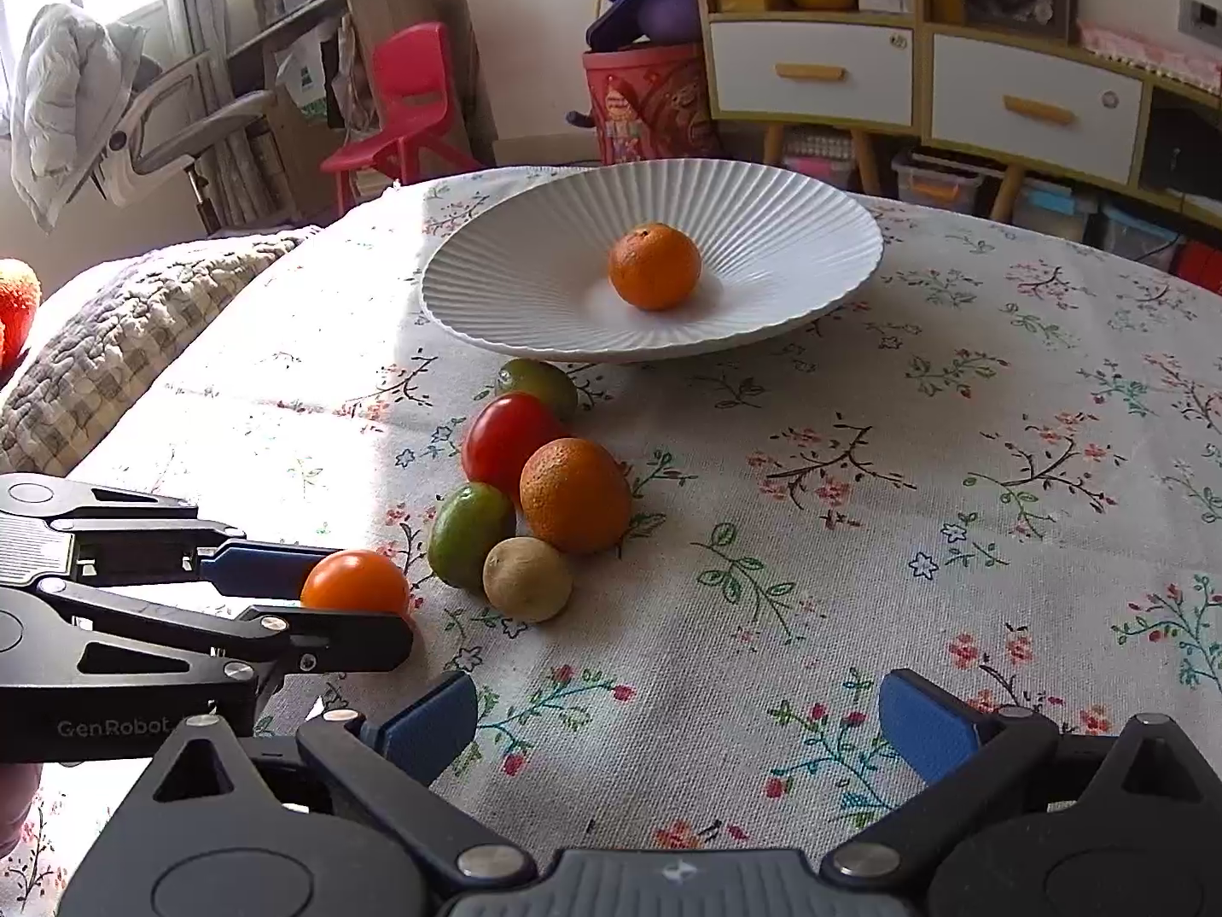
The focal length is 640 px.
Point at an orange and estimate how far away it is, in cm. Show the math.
Location: (576, 496)
Endpoints: (552, 441), (596, 551)
Apparent size = sqrt((596 - 552)^2 + (551 - 441)^2) = 118 px
Actual size ≈ 3.5 cm
Distance from the camera = focal length * actual size / apparent size = 640 * 3.5 / 118 = 19.0 cm
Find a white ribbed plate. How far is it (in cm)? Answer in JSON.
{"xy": [519, 283], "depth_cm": 28.7}
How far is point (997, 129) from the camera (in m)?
0.808
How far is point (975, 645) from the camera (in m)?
0.165
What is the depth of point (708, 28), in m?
0.874
